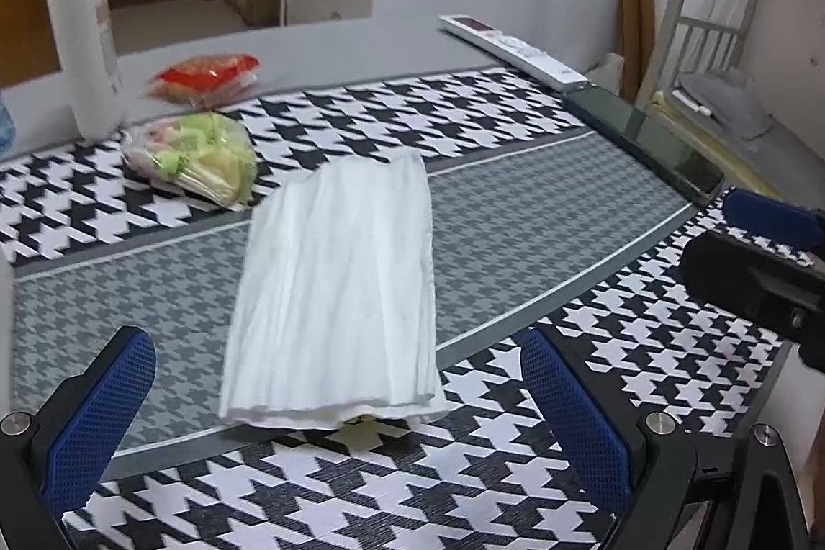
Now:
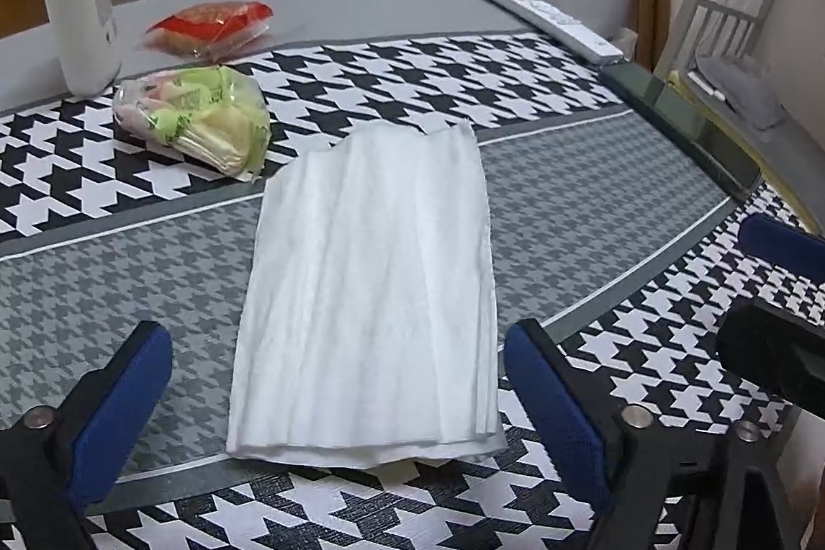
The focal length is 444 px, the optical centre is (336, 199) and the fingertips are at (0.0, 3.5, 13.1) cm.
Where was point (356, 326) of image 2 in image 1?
[322, 314]
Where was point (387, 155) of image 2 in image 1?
[351, 181]
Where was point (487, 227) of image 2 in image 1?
[431, 237]
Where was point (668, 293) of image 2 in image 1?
[619, 291]
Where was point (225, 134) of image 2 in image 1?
[218, 171]
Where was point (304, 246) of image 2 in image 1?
[281, 255]
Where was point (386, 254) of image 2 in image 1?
[347, 258]
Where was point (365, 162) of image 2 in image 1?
[332, 187]
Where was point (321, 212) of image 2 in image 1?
[296, 229]
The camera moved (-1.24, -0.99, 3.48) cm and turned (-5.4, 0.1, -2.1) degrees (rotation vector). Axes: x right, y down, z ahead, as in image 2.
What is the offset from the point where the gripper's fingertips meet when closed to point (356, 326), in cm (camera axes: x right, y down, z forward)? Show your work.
Same point in image 1: (322, 314)
Lens distortion: small
Without the rotation = (322, 314) rotated by (5.4, -0.1, 2.1) degrees = (318, 270)
Disparity in y = 270 - 326 = -56 px
Pixels from centre = 270 - 199 = 71 px
Depth = (focal length × move down - pixels from centre × move ahead) / disparity = (444 × (-0.99) - 71 × 3.48) / (-56) = (-439.56 - 247.08) / (-56) = -686.64 / (-56) = 12.3 cm
Right of the camera = (x - centre x) × depth / focal length = (356 - 336) × 12.3 / 444 = 0.6 cm
Down from the camera = (y - centre y) × depth / focal length = (326 - 199) × 12.3 / 444 = 3.5 cm
Offset = (right, down, depth) - fingertips = (0.6, 3.5, 12.3) - (0.0, 3.5, 13.1) = (0.6, 0.0, -0.8) cm
Would closing now pinch that exact spot? yes
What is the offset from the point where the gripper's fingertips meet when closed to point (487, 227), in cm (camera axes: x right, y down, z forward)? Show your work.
Same point in image 1: (431, 237)
Lens distortion: too large to triangulate
Estimated depth ≈ 14.2 cm
Right of the camera ≈ 5.0 cm
Down from the camera ≈ 1.0 cm
Offset = (right, down, depth) - fingertips = (5.0, 1.0, 14.2) - (0.0, 3.5, 13.1) = (5.0, -2.5, 1.1) cm
Would closing now pinch that exact spot? no
